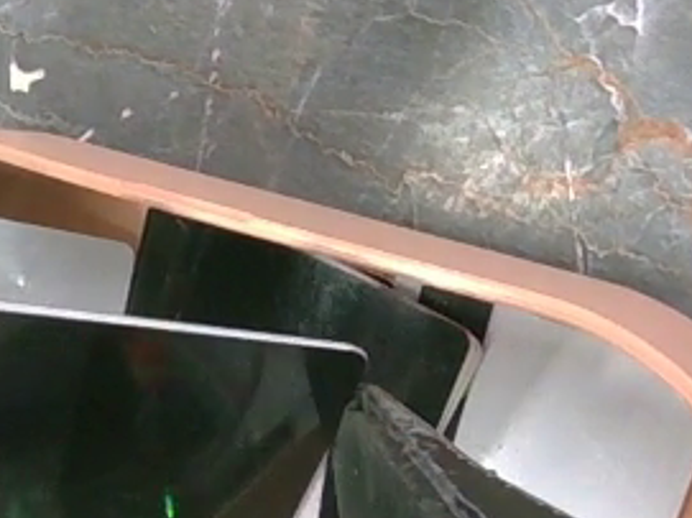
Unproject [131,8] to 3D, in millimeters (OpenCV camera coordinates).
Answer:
(-45, -52, 225)

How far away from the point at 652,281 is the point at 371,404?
0.213 feet

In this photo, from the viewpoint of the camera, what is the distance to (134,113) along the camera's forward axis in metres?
0.226

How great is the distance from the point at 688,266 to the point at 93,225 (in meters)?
0.110

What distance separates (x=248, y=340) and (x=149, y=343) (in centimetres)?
1.2

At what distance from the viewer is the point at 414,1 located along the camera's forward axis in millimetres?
198

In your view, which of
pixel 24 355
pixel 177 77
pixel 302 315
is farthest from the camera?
pixel 177 77

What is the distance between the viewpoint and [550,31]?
18.7 cm

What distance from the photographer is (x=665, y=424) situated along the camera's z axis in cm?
17.2

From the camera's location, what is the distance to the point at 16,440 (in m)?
0.135

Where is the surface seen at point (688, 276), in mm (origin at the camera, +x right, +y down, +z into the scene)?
(51, 3, 179)

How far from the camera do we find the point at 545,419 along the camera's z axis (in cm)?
17.9

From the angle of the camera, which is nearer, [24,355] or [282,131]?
[24,355]

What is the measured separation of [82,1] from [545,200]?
10.8cm

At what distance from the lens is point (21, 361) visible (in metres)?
0.127

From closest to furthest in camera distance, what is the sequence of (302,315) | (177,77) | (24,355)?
(24,355), (302,315), (177,77)

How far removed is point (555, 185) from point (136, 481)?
0.280ft

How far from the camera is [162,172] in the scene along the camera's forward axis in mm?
199

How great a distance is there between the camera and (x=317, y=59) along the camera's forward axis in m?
0.207

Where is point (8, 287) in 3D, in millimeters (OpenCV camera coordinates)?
(-68, 6, 216)

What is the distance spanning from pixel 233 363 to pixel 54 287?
9.4 cm

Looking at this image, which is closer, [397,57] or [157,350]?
[157,350]
